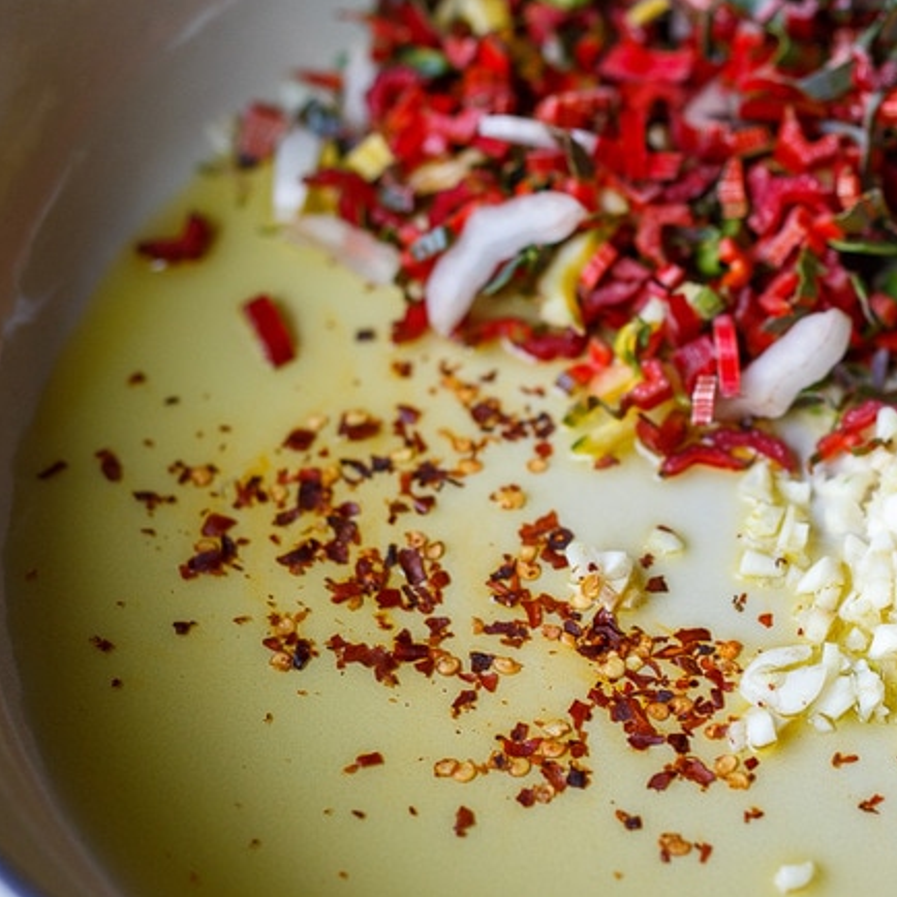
Input: Before I do anything, I need to know how wide the sliced white onion at x=495, y=251 is. [centimeters]
Output: Just about 1cm.
Input: Give an estimate of the overall length of the sliced white onion at x=495, y=251. [centimeters]
Output: About 3cm.
Input: Along the viewing direction, how far away is the sliced white onion at x=495, y=251 (centimeters)?
Output: Roughly 39cm.
